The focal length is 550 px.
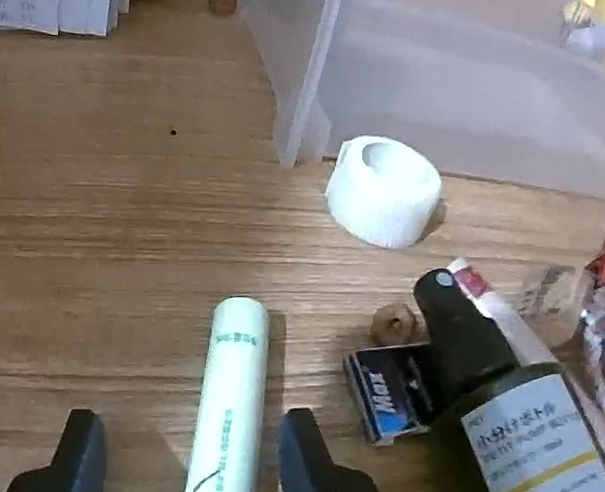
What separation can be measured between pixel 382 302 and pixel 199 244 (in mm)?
63

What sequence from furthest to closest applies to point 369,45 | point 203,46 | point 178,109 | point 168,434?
point 203,46, point 178,109, point 369,45, point 168,434

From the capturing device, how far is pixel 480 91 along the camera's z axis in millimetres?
213

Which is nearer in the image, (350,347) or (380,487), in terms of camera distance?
(380,487)

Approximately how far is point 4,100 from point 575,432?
240mm

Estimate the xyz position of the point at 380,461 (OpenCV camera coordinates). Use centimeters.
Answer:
(2.3, 5.6, 13.8)

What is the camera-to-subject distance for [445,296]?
15.2 centimetres

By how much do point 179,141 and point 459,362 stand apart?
13.8cm

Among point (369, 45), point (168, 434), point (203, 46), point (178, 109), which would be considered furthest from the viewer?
point (203, 46)

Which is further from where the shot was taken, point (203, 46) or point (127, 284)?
point (203, 46)

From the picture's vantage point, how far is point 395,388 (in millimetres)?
147

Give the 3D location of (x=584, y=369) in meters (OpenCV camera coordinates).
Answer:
(0.104, 0.041, 0.176)

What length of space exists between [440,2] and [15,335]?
1.083 feet

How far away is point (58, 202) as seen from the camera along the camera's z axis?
0.569 feet

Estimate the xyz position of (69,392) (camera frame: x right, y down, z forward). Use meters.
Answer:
(-0.059, 0.037, 0.127)

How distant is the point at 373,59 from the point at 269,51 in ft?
0.279

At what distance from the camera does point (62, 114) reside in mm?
209

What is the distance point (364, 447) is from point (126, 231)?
100 millimetres

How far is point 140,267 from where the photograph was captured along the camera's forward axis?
0.535 feet

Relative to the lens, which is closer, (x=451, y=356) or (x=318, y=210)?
(x=451, y=356)

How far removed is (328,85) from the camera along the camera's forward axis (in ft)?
0.643

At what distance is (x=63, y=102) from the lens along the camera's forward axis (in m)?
0.215

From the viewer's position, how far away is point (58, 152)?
0.192 m
